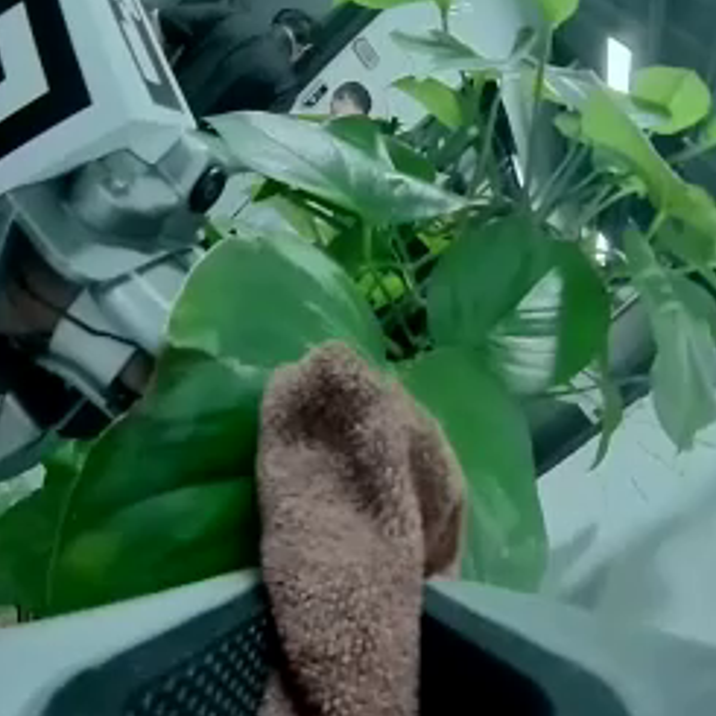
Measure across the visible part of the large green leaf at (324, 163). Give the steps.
Real size ≈ 14.2 cm
Edge pixels: (215, 119), (442, 212)
Size in pixels = sqrt((442 - 215)^2 + (212 - 119)^2) = 245 px
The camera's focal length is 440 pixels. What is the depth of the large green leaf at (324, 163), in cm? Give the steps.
Depth = focal length * real size / size in pixels = 440 * 14.2 / 245 = 25.5 cm
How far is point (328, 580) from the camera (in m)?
0.083
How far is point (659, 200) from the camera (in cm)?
25.9
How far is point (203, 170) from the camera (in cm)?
13.6
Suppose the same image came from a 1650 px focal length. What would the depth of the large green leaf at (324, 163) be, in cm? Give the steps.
Depth = focal length * real size / size in pixels = 1650 * 14.2 / 245 = 95.6 cm
